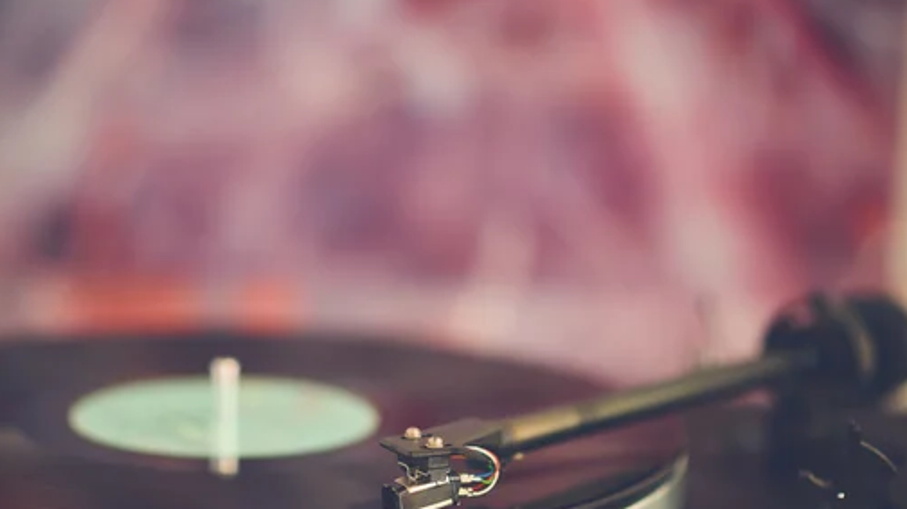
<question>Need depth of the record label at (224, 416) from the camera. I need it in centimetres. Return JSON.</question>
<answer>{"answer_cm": 59.2}</answer>
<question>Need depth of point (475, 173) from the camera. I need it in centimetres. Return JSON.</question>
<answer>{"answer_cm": 70.4}</answer>
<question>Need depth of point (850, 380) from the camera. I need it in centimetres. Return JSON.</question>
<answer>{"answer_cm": 57.0}</answer>
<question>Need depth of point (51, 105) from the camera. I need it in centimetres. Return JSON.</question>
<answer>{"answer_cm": 70.9}</answer>
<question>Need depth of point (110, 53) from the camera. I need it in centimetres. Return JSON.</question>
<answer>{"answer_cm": 70.5}</answer>
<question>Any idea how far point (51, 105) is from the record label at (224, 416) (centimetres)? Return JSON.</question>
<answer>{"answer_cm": 17.7}</answer>
